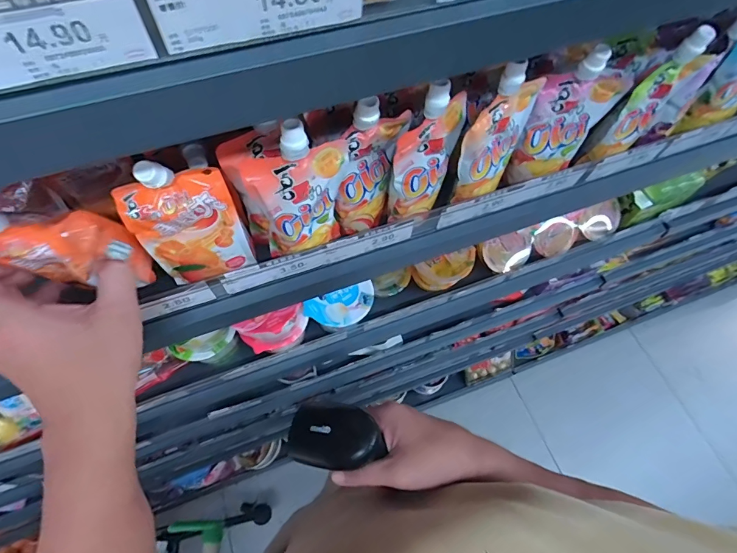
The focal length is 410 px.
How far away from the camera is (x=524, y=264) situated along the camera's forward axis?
0.698 m

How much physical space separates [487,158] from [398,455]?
30.7 centimetres

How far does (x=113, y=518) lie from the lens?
0.970ft

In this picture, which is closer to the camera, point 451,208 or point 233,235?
point 233,235

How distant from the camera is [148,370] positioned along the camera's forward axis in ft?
2.044

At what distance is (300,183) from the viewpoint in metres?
0.333

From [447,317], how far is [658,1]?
60.4 centimetres

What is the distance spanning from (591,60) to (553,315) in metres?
0.978

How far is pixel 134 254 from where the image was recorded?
36.4 centimetres

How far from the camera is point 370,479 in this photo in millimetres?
406

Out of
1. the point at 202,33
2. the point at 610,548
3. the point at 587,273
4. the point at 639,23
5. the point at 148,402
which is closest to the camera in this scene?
the point at 202,33

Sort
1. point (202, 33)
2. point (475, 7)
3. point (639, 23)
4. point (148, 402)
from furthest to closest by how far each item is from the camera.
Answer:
1. point (148, 402)
2. point (639, 23)
3. point (475, 7)
4. point (202, 33)

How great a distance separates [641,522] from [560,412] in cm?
189.4

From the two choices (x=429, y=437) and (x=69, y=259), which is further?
(x=429, y=437)

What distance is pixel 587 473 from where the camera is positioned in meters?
2.099

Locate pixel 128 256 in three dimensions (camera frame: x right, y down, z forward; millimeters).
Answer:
(-210, -17, 359)

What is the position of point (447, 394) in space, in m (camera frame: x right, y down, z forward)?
(0.310, 0.461, 1.623)

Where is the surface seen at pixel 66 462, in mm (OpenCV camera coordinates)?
(-215, 132, 292)

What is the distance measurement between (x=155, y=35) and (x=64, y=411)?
0.843ft

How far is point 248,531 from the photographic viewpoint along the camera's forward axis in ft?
4.611

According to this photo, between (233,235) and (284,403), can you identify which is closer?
(233,235)

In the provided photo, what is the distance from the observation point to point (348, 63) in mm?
604

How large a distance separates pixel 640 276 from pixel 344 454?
1188 mm
